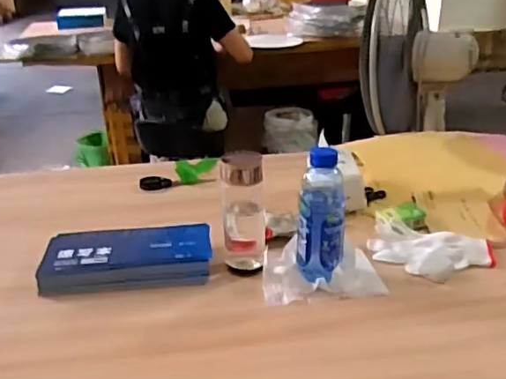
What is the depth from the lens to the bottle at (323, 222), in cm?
84.7
